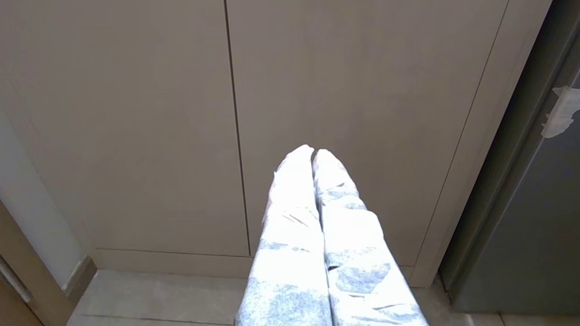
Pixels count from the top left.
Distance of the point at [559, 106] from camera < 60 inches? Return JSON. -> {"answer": true}
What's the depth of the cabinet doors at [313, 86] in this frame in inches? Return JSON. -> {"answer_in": 28.2}
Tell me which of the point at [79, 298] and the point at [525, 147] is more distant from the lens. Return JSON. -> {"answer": "point at [79, 298]"}
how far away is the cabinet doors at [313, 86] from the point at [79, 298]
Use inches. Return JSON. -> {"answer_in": 34.5}
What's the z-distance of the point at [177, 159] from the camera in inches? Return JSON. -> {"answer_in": 32.8}
